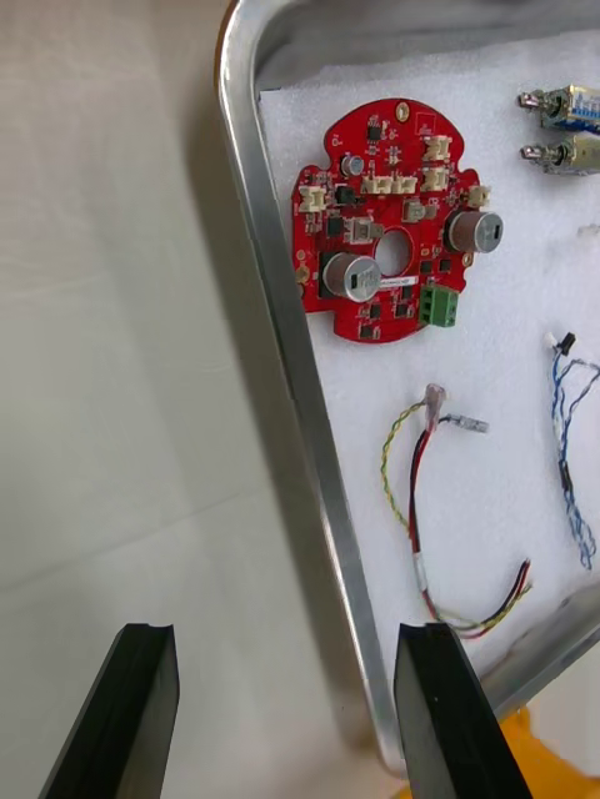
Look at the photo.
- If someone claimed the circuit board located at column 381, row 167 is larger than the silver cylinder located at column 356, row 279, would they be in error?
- no
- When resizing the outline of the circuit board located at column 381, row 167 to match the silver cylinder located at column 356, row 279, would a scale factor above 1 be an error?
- yes
